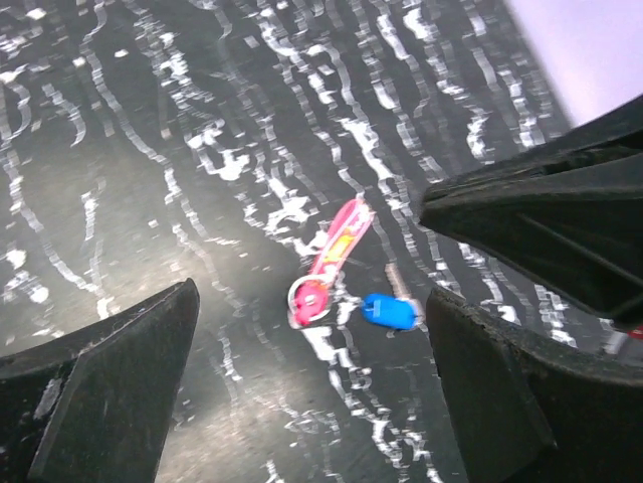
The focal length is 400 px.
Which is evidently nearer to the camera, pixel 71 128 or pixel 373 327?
pixel 71 128

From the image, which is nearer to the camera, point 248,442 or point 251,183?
point 248,442

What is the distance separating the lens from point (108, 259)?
220 mm

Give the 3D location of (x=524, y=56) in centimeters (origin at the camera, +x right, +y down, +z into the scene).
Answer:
(29.9, -26.6, 55.3)

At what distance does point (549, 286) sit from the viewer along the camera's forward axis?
0.153 metres

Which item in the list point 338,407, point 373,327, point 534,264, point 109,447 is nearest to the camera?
point 109,447

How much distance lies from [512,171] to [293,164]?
7.29 inches

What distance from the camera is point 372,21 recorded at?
0.401 meters

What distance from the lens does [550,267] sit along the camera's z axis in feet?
0.507

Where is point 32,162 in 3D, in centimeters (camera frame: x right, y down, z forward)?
(-15.5, -4.5, 21.5)

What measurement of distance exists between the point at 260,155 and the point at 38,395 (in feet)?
0.793

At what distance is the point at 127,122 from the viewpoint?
24.7cm

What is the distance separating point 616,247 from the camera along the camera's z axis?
5.35 inches

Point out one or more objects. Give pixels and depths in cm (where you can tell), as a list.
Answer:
- thin silvery keyring (307, 299)
- blue-headed key (388, 311): 29.9 cm
- pink key (335, 252): 29.3 cm

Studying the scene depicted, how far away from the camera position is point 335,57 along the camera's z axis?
1.175 ft

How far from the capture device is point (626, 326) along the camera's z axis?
0.474 ft

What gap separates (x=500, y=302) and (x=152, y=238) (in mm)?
315

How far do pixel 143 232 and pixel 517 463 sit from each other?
0.707 feet
